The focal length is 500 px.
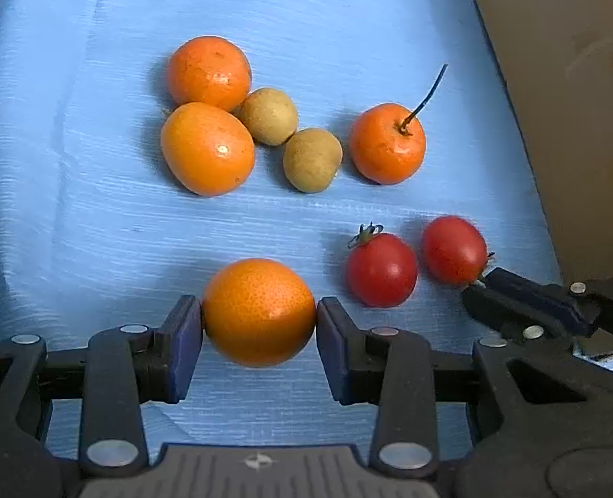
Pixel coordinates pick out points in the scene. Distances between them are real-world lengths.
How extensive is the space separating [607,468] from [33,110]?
8.67 inches

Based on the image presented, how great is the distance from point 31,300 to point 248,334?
2.88 inches

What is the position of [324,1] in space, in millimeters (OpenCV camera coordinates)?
(14, -152, 282)

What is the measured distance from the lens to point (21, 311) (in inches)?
5.60

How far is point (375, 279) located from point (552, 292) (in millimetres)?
81

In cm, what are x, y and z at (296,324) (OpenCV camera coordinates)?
(-0.3, 2.2, 14.4)

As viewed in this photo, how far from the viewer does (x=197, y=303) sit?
14.4 centimetres

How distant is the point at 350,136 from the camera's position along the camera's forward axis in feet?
0.770

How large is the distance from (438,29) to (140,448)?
32.5cm

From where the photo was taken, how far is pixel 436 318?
0.767 feet

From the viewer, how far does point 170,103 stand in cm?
22.2

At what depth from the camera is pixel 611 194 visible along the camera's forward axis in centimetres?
23.5

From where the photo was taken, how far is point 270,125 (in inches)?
8.56

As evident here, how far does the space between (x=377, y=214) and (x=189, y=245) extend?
0.093 meters

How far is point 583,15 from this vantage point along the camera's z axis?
0.788 ft

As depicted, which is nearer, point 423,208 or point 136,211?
point 136,211

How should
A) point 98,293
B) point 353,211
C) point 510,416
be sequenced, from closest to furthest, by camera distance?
point 510,416
point 98,293
point 353,211

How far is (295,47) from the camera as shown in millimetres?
261

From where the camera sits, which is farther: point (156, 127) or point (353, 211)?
point (353, 211)

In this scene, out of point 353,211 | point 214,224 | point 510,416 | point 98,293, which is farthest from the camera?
point 353,211

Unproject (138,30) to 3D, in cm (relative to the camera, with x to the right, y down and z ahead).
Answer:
(-8.6, -11.2, 22.9)

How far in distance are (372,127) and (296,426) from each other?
13.7 centimetres

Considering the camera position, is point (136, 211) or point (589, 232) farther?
point (589, 232)
